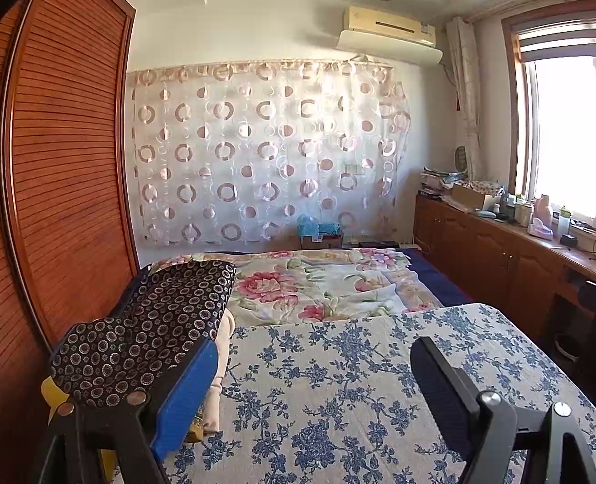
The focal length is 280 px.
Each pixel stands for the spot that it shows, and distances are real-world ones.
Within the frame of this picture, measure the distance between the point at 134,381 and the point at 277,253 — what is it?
1.320 m

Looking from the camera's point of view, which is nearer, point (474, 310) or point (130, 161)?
point (474, 310)

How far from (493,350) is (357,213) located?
6.300ft

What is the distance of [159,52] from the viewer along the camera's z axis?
165.0 cm

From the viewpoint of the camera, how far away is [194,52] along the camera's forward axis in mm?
1701

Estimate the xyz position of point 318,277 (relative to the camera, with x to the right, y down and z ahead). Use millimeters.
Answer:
(92, 163, 1271)

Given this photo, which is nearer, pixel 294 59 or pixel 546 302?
pixel 546 302

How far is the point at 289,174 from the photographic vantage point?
6.817 ft

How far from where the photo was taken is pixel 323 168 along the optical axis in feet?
6.884

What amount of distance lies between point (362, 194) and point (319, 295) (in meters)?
1.298

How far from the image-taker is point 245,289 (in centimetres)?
115.1

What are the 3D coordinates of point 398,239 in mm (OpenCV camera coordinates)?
(878, -30, 2343)

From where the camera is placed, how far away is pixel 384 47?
1725 mm

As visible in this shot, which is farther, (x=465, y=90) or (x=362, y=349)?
(x=465, y=90)

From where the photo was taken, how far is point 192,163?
1950 mm

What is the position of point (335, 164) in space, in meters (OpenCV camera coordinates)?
(0.285, -0.602, 2.098)

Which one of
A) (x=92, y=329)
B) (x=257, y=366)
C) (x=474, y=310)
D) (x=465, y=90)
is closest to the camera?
(x=92, y=329)

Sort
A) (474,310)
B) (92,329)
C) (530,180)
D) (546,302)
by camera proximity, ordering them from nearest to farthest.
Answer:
(92,329), (474,310), (546,302), (530,180)

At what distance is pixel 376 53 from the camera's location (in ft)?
5.971

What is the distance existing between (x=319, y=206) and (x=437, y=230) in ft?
3.114

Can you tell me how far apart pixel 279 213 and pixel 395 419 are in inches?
76.76

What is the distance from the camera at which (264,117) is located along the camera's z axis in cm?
192.8

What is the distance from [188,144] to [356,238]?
152.7 centimetres
